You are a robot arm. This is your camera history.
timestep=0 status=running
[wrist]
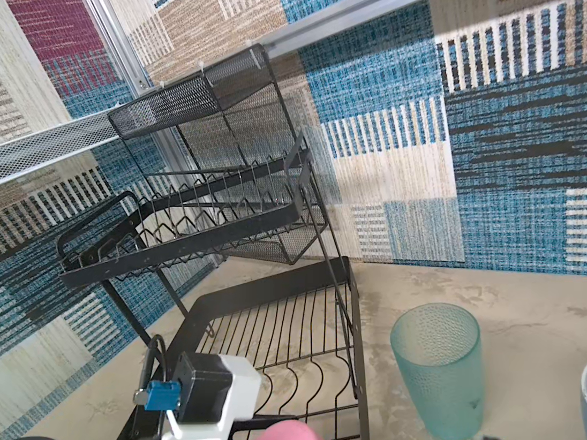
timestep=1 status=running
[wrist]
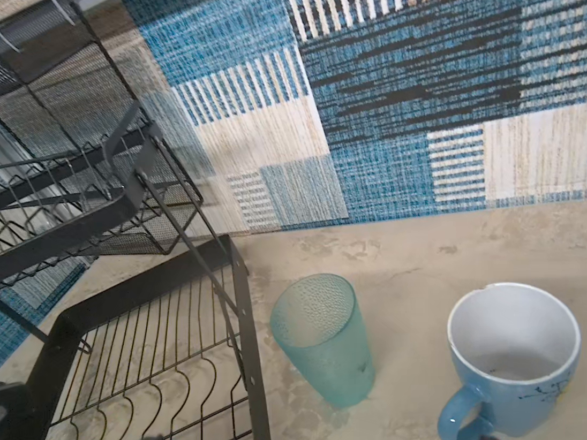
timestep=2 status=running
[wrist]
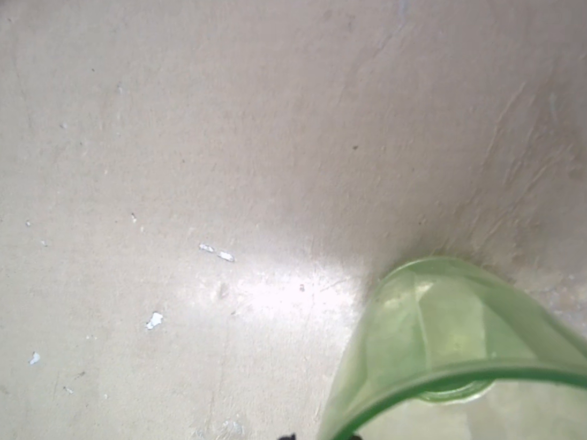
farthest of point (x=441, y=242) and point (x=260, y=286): point (x=260, y=286)
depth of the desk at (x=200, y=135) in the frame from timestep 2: 15.8 cm
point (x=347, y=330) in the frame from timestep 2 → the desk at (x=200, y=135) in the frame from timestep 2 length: 10.1 cm
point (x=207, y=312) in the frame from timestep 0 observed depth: 66.0 cm
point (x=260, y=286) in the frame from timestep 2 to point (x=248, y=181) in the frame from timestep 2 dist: 4.5 cm
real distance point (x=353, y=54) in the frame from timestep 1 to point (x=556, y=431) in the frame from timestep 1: 43.1 cm
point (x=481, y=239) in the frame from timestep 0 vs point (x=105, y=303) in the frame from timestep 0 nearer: point (x=481, y=239) in the frame from timestep 0
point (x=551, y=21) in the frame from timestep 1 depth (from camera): 38.9 cm
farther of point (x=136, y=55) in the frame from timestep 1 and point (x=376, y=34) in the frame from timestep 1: point (x=136, y=55) in the frame from timestep 1
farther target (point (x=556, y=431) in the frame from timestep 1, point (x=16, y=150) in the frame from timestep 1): point (x=16, y=150) in the frame from timestep 1
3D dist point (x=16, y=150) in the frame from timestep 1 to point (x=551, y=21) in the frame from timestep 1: 86.8 cm
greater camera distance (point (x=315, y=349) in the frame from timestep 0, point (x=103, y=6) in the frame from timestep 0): point (x=103, y=6) in the frame from timestep 0
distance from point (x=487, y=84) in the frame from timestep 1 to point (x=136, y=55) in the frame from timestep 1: 48.1 cm
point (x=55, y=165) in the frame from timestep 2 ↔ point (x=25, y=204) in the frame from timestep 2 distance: 2.6 cm
